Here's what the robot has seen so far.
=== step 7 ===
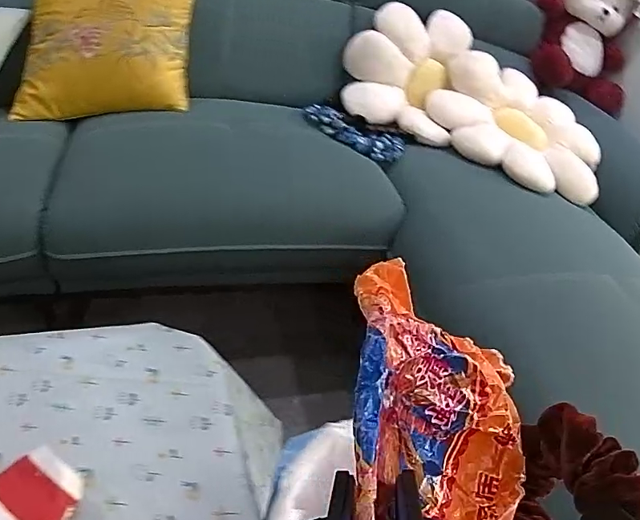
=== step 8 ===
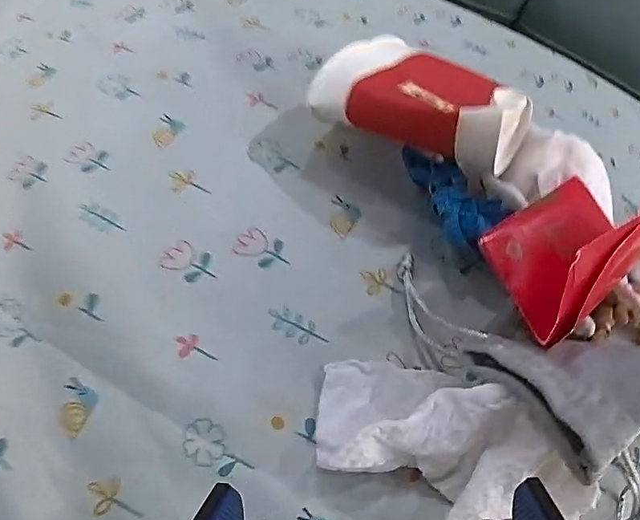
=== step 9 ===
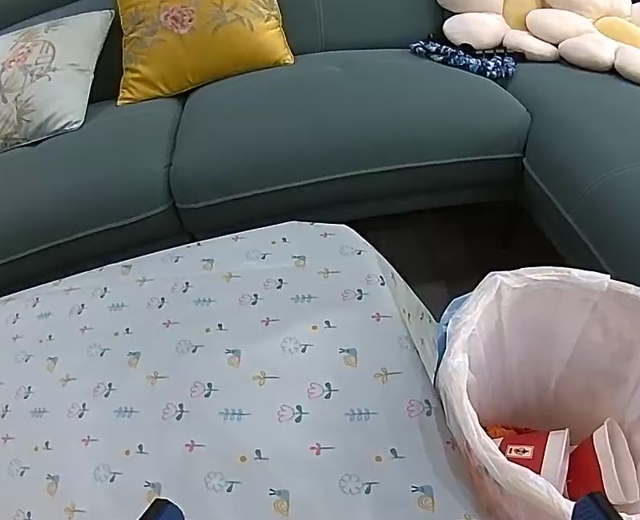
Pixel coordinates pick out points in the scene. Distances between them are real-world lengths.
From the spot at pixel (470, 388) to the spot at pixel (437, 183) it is 58.4 centimeters.
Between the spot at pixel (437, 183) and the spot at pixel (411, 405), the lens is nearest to the spot at pixel (411, 405).
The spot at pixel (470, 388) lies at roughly 44.0 centimeters from the camera.
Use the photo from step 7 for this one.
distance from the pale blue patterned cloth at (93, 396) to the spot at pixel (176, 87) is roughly 84.1 centimeters
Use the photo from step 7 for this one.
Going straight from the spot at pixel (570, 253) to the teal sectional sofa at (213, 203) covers 73.5 centimeters.
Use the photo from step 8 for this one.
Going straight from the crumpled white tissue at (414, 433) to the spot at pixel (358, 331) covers 5.1 centimeters.
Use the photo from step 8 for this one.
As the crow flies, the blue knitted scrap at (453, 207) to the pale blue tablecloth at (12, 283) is 19.5 centimeters.
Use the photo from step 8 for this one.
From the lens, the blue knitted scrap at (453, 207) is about 21.7 centimeters away.
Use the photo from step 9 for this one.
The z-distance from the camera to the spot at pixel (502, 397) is 48.9 centimeters.
